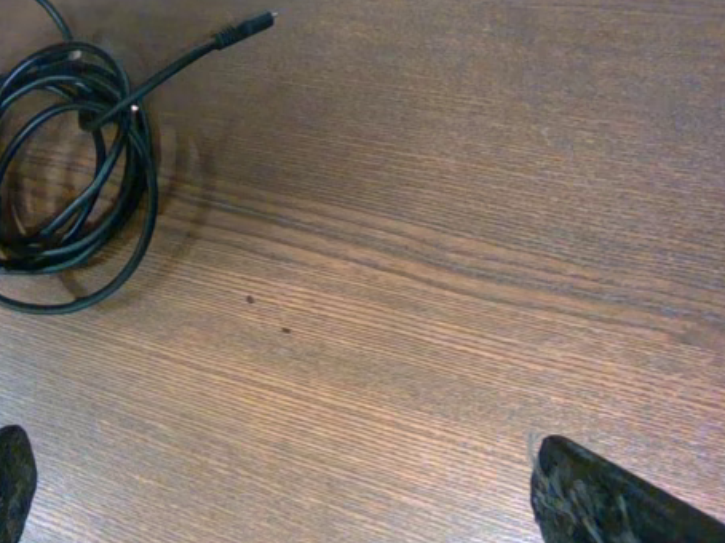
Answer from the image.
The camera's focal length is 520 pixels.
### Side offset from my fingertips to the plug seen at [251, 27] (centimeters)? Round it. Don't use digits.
left by two centimetres

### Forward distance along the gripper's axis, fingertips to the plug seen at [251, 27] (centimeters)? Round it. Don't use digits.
twenty-six centimetres

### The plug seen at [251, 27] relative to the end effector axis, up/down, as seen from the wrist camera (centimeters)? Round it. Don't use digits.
up by seven centimetres

